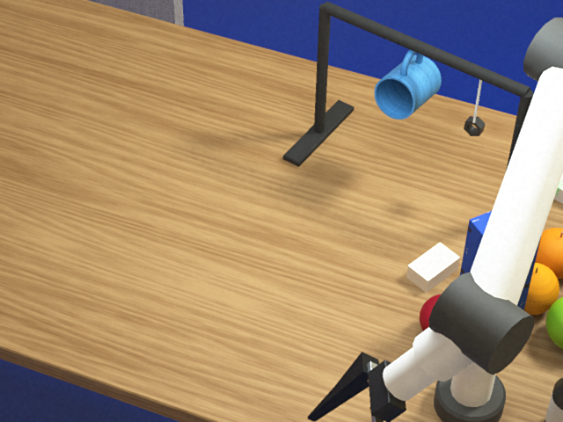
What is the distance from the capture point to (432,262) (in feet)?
6.179

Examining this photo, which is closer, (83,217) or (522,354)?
(522,354)

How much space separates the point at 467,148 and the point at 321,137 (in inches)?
9.10

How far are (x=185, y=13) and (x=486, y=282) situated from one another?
2.564m

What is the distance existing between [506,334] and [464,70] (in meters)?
0.657

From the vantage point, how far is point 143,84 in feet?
7.146

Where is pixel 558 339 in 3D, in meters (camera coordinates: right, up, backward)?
(0.372, -0.173, -1.779)

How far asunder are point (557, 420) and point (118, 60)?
0.976 metres

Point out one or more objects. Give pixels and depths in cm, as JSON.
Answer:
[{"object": "nut", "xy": [471, 129], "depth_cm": 190.5}, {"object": "mug", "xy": [416, 81], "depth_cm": 188.0}]

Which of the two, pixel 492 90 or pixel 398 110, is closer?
pixel 398 110

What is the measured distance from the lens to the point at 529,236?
1.296 m

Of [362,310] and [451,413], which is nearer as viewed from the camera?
[451,413]

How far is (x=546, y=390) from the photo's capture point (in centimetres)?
176.3

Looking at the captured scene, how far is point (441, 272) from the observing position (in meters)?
1.873

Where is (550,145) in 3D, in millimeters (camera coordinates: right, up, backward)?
(269, 66, -1324)

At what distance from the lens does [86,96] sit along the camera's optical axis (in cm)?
215.7

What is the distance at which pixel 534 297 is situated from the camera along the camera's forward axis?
1807 mm

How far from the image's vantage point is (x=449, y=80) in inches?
139.33
